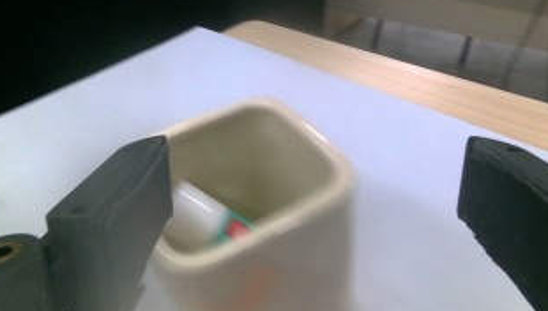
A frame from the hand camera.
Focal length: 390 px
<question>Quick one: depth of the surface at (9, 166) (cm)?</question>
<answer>35.1 centimetres</answer>
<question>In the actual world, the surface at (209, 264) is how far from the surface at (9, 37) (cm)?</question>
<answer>66.0 centimetres</answer>
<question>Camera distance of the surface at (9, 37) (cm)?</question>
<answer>60.0 centimetres</answer>
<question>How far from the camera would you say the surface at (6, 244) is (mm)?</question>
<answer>64 millimetres</answer>
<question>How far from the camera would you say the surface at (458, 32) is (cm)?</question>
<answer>133.2 centimetres</answer>
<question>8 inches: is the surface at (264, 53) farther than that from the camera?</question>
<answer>yep</answer>
